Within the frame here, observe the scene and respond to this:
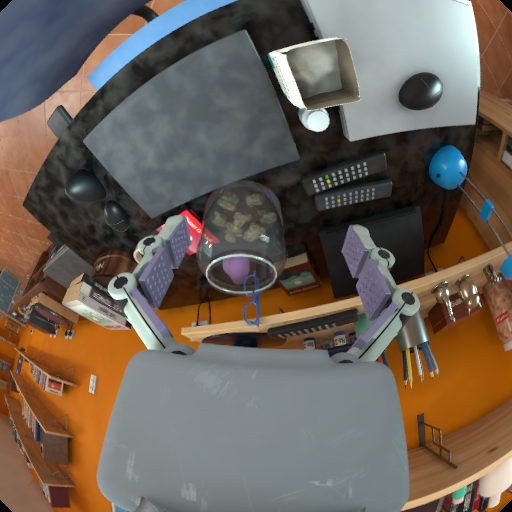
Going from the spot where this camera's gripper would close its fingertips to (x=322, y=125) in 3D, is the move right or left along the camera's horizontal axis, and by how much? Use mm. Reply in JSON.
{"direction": "right", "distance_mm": 95}

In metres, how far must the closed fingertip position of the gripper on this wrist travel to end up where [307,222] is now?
0.399

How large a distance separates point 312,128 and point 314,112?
0.027m

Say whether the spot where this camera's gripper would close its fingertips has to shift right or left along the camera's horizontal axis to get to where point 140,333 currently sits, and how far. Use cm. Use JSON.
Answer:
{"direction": "left", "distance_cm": 5.5}

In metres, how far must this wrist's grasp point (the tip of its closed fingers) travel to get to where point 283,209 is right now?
0.358

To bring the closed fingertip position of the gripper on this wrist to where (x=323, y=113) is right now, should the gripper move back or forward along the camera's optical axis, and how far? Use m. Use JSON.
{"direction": "forward", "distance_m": 0.121}

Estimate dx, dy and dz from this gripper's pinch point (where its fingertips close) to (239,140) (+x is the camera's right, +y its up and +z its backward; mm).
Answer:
(-35, 177, -181)

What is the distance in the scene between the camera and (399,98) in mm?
223

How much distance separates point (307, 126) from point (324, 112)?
0.123ft

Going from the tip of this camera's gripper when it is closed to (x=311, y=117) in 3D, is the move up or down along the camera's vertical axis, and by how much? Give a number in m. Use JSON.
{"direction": "up", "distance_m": 0.193}

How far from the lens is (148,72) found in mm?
223

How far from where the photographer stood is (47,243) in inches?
62.50

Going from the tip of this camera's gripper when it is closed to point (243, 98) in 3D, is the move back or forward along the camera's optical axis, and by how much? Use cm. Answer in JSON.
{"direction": "forward", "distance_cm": 12.2}

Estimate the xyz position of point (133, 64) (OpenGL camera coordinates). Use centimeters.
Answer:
(-20.0, 31.2, -20.5)

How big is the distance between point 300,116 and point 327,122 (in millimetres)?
47

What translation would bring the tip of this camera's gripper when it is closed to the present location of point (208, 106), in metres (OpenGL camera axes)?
(-0.081, 0.216, -0.129)

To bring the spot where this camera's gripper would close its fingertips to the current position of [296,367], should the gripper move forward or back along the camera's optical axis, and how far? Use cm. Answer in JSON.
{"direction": "back", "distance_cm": 9.0}

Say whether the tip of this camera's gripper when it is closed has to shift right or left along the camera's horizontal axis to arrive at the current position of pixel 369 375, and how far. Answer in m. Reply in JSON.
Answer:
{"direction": "right", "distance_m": 0.021}

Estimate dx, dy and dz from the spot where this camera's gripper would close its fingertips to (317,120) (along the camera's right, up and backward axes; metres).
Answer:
(0.086, 0.191, -0.131)

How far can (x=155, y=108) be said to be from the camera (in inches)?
10.16
